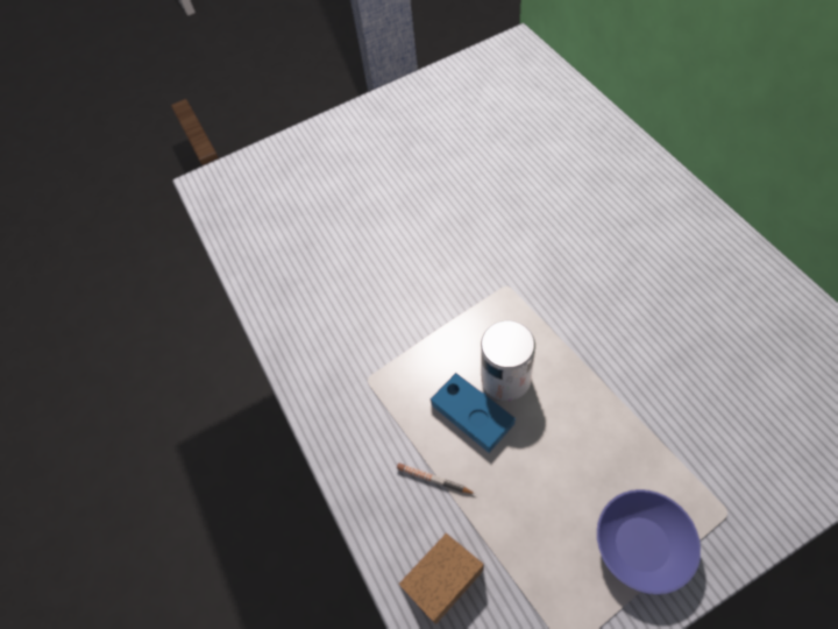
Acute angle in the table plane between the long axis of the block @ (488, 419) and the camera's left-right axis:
43°
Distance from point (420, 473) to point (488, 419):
12 centimeters
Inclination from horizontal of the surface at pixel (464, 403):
0°
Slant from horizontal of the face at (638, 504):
48°
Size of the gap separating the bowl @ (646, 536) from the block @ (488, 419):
16 centimeters
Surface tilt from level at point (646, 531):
0°
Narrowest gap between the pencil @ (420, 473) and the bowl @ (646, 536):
16 centimeters
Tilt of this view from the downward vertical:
31°
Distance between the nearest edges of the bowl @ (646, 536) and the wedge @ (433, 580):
14 centimeters
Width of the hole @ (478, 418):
3 centimeters
